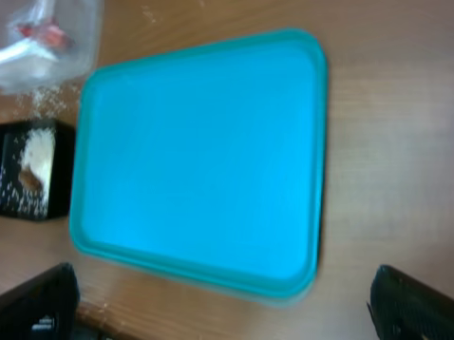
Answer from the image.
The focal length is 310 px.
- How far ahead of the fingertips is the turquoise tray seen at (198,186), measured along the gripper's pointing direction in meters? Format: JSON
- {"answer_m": 0.297}
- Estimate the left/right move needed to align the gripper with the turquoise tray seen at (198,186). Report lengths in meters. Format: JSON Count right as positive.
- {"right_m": -0.036}
